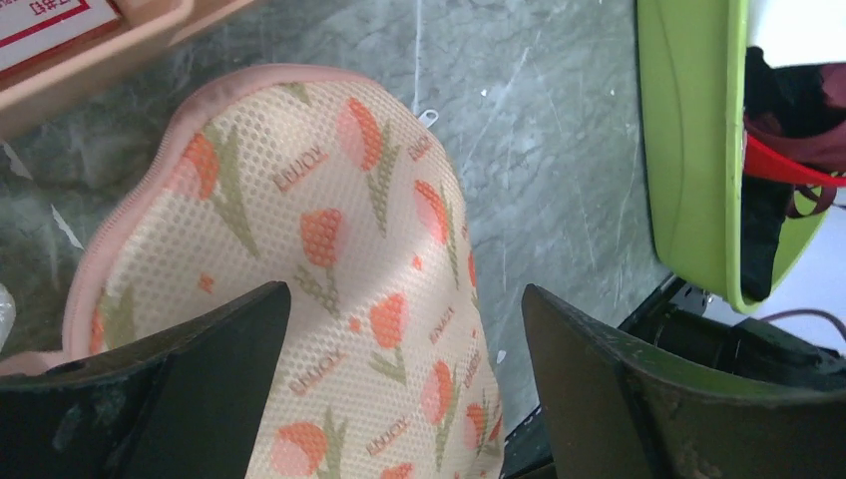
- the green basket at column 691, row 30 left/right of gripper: right
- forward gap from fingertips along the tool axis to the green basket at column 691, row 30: 215 millimetres
